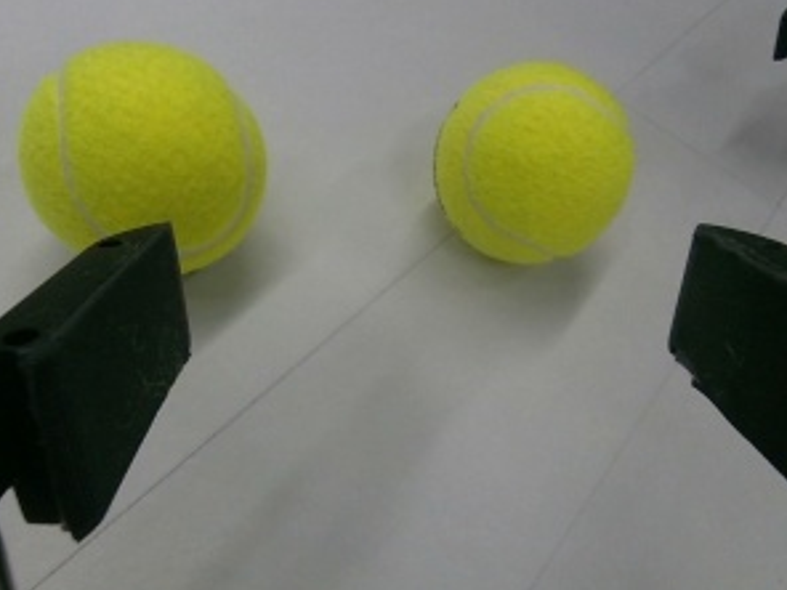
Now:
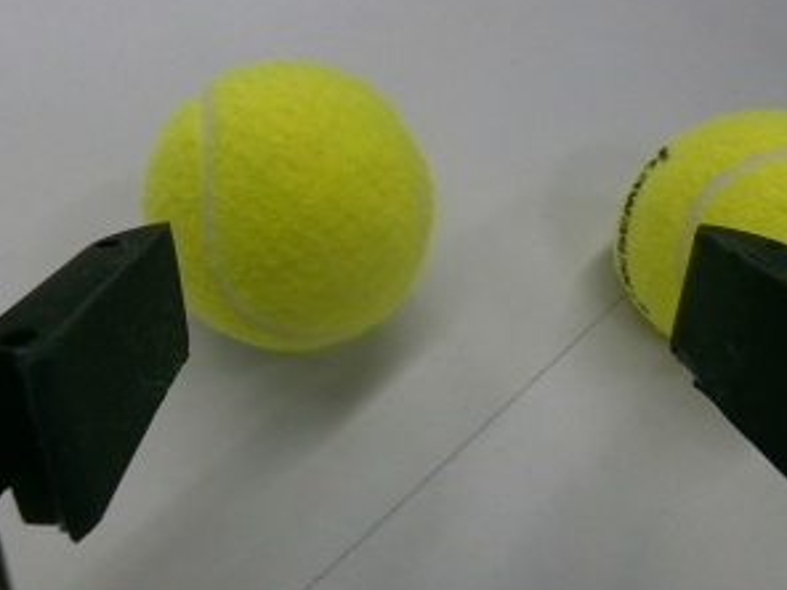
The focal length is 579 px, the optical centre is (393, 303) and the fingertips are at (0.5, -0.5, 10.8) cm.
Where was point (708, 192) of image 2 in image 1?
[479, 125]
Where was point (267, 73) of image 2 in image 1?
[110, 48]
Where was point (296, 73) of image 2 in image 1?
[134, 47]
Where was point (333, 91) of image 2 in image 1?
[163, 59]
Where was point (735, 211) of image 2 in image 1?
[496, 136]
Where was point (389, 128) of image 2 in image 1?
[212, 86]
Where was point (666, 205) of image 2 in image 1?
[454, 140]
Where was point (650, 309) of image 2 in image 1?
[461, 229]
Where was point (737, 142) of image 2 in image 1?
[498, 85]
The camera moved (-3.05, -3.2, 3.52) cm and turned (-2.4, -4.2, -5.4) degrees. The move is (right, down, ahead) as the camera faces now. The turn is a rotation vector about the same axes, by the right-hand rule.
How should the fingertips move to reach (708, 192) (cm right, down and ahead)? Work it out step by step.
Match in image 1: (479, 125)
Lens distortion: small
With the camera's turn undone = (479, 125) rotated by (2.4, 4.2, 5.4) degrees = (543, 106)
Shift in x = 543 - 708 = -165 px
Pixels from centre = 543 - 393 = 150 px
Depth = (focal length × move right - pixels from centre × move ahead) / shift = (579 × (-3.05) - 150 × 3.52) / (-165) = (-1765.95 - 528) / (-165) = -2293.95 / (-165) = 13.9 cm
Right of the camera = (x - centre x) × depth / focal length = (708 - 393) × 13.9 / 579 = 7.6 cm
Down from the camera = (y - centre y) × depth / focal length = (192 - 303) × 13.9 / 579 = -2.7 cm
Offset = (right, down, depth) - fingertips = (7.6, -2.7, 13.9) - (0.5, -0.5, 10.8) = (7.1, -2.2, 3.1) cm
Between the fingers? no
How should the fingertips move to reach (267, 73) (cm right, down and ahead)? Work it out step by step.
Match in image 1: (110, 48)
Lens distortion: small
With the camera's turn undone = (110, 48) rotated by (2.4, 4.2, 5.4) degrees = (181, 4)
Shift in x = 181 - 267 = -86 px
Pixels from centre = 181 - 393 = -212 px
Depth = (focal length × move right - pixels from centre × move ahead) / shift = (579 × (-3.05) - (-212) × 3.52) / (-86) = (-1765.95 - (-746.24)) / (-86) = -1019.71 / (-86) = 11.9 cm
Right of the camera = (x - centre x) × depth / focal length = (267 - 393) × 11.9 / 579 = -2.6 cm
Down from the camera = (y - centre y) × depth / focal length = (73 - 303) × 11.9 / 579 = -4.7 cm
Offset = (right, down, depth) - fingertips = (-2.6, -4.7, 11.9) - (0.5, -0.5, 10.8) = (-3.1, -4.2, 1.1) cm
Between the fingers? no
